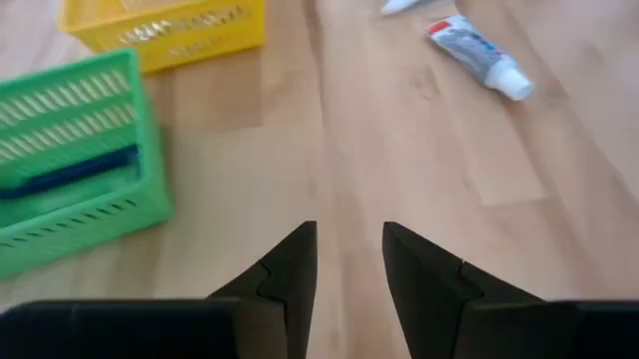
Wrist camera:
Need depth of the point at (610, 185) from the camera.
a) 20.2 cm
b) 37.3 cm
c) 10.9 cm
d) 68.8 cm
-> a
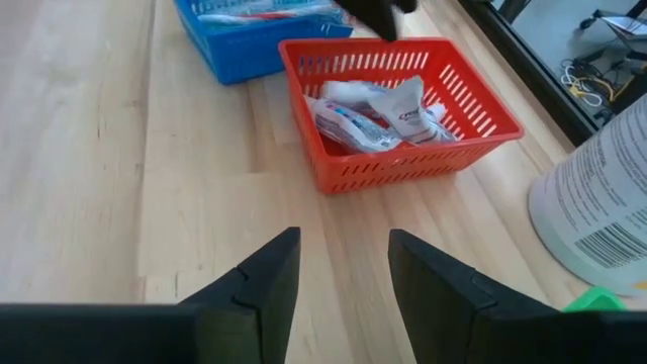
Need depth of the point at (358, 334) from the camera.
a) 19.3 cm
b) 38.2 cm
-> a
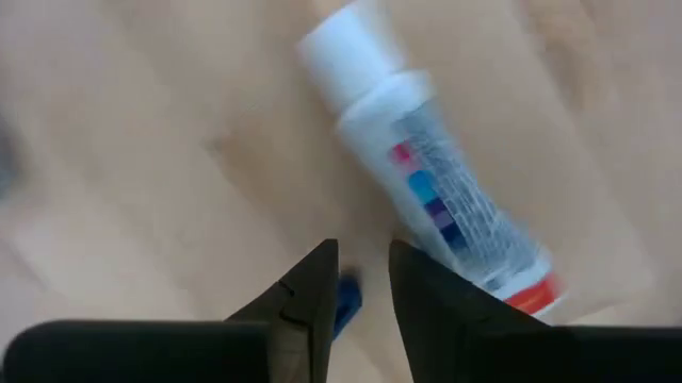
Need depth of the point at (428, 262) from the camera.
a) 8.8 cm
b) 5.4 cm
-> a
